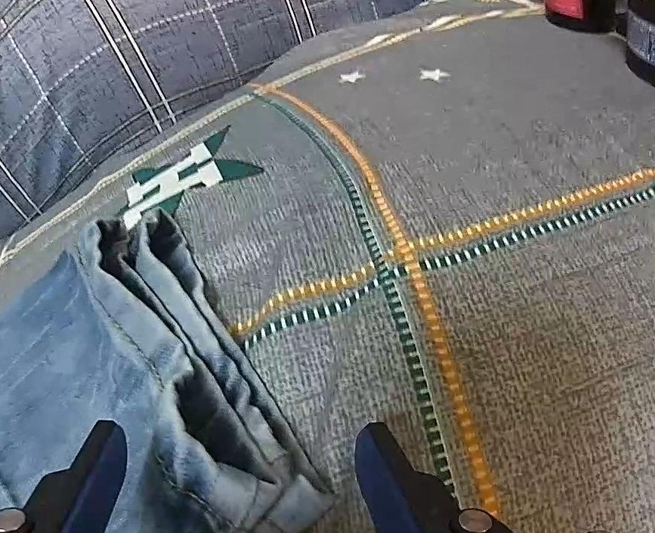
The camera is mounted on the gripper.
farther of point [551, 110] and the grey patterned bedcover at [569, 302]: Point [551, 110].
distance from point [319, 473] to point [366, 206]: 0.12 m.
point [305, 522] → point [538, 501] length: 0.07 m.
